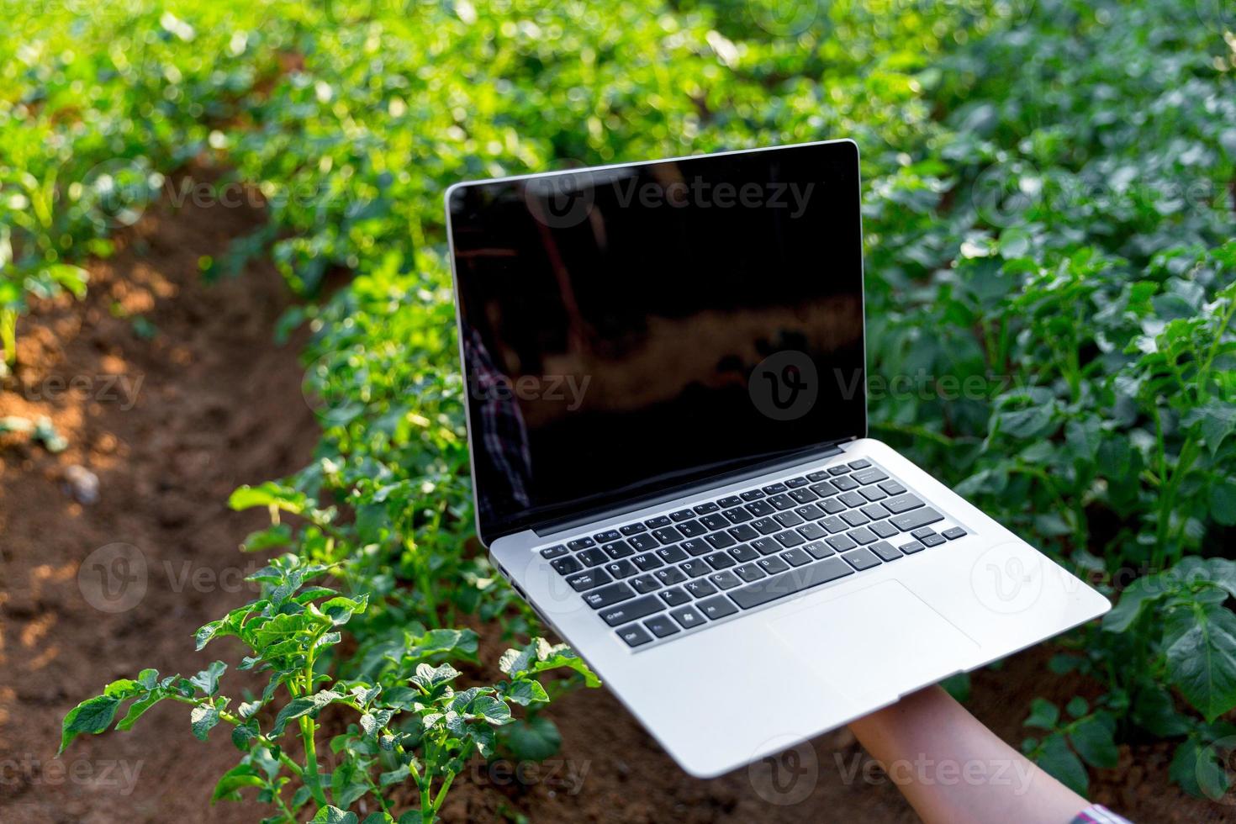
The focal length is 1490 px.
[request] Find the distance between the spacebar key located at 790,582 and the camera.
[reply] 0.903 metres
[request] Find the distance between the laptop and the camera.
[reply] 0.999 metres
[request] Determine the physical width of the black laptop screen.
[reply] 0.276 metres
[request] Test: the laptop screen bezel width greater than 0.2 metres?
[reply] yep
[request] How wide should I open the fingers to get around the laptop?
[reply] 0.264 metres
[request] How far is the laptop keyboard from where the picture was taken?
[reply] 0.928 metres
